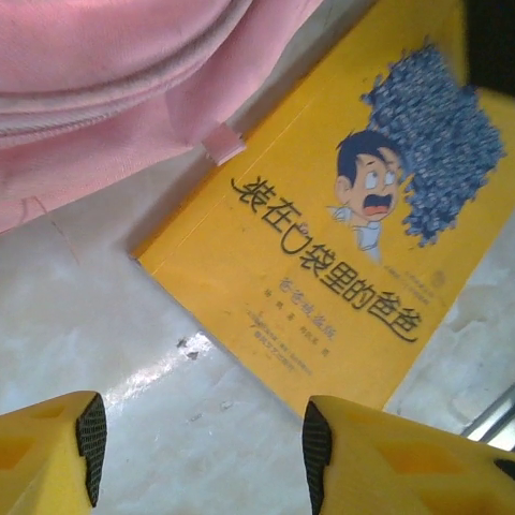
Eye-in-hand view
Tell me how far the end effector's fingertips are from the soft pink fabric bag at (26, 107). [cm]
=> 7.9 cm
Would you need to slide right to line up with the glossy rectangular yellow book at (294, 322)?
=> yes
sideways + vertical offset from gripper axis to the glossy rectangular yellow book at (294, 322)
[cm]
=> right by 4.2 cm, down by 4.0 cm
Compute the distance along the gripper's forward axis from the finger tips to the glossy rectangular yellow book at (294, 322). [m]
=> 0.095 m
